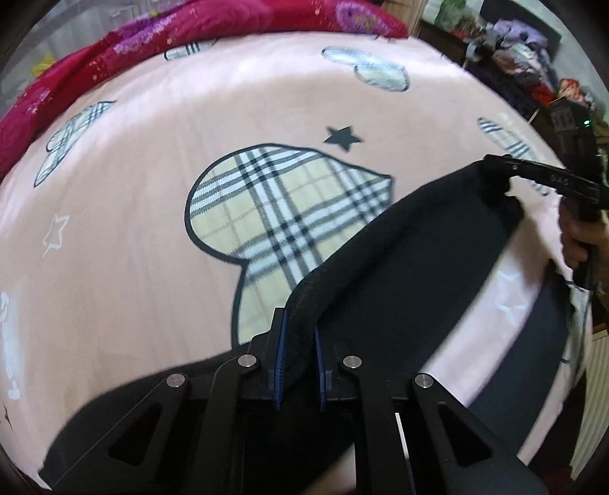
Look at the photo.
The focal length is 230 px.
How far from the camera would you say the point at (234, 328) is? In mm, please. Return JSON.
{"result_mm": 149}
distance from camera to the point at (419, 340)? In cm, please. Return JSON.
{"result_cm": 14.5}
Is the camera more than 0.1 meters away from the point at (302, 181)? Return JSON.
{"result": true}
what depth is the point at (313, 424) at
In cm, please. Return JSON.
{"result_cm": 10.9}
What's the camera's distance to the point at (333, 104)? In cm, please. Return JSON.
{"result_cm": 25.5}
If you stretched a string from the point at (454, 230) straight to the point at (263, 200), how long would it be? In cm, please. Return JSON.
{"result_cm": 17.4}
